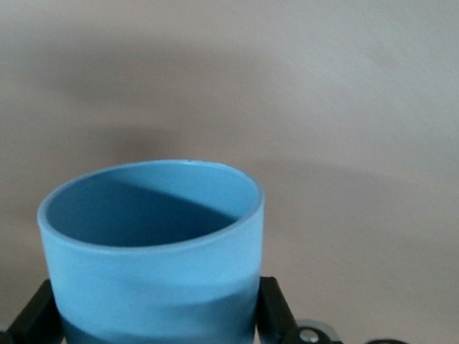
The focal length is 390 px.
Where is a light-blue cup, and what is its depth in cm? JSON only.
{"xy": [158, 308], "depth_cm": 11.3}
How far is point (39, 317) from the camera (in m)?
0.127
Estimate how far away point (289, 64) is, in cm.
23.7
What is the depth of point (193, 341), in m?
0.119
